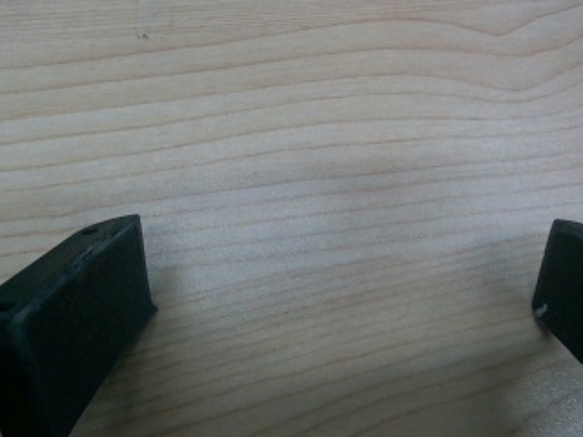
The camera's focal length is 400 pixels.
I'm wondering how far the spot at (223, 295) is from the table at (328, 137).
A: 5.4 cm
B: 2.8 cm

A

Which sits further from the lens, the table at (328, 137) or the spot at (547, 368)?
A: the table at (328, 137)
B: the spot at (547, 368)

A

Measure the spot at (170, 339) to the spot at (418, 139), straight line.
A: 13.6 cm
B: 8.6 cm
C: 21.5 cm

B

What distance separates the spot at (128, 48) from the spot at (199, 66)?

2.6 cm

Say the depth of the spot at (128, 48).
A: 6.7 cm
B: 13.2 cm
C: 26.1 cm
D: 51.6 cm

B

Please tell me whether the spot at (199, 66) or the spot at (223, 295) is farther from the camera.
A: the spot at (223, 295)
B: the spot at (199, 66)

B

